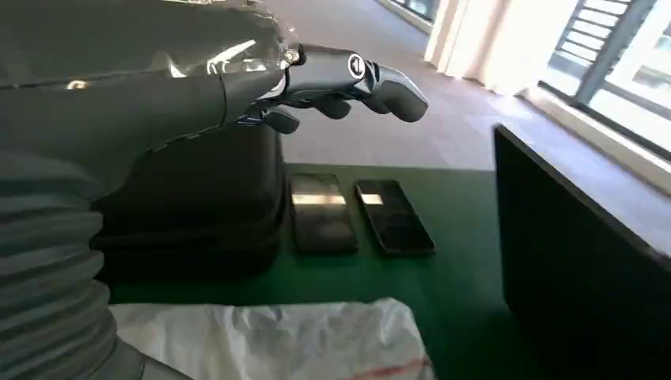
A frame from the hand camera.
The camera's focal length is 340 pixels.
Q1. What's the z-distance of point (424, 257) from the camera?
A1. 44.7cm

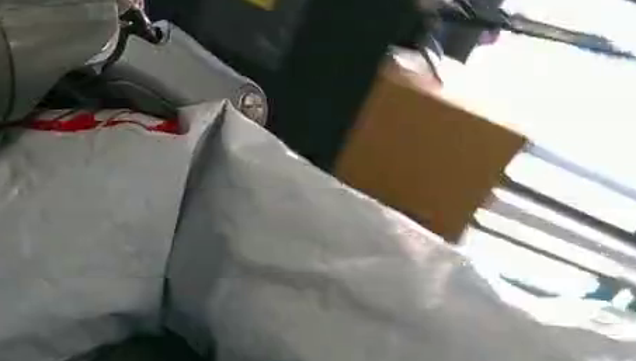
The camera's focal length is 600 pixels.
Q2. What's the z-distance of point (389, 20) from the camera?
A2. 28.8cm

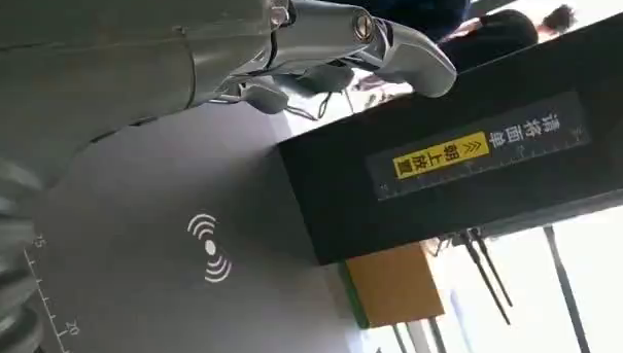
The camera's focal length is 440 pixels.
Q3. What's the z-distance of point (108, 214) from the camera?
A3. 25.4cm

